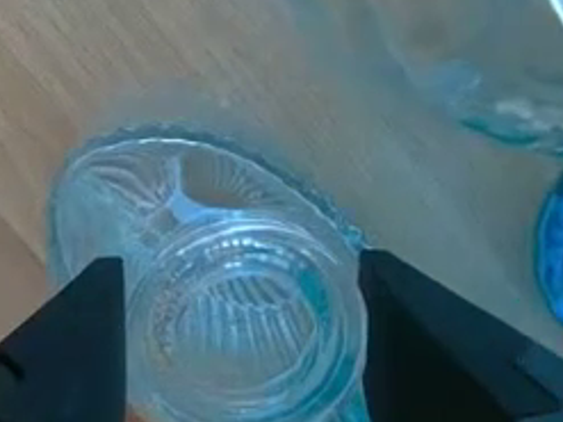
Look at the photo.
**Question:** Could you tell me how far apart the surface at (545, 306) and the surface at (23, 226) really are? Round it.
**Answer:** 13 cm

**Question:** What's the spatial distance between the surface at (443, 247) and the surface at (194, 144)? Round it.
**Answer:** 10 cm

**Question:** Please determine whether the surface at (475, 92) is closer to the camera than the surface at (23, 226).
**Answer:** Yes

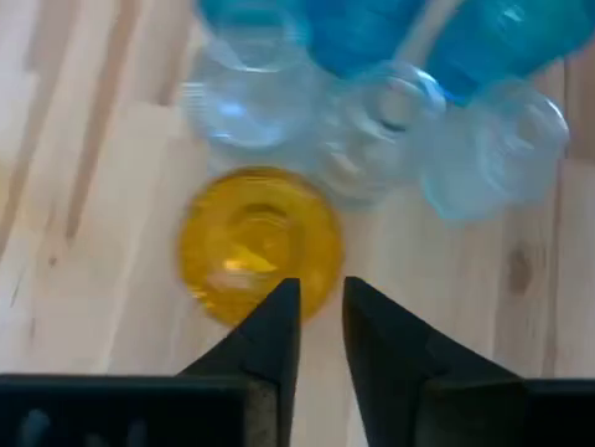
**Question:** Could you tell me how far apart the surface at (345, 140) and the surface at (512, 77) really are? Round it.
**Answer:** 10 cm

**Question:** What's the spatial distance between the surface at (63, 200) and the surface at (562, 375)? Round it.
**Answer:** 39 cm

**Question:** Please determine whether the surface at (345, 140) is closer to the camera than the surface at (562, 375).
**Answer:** Yes

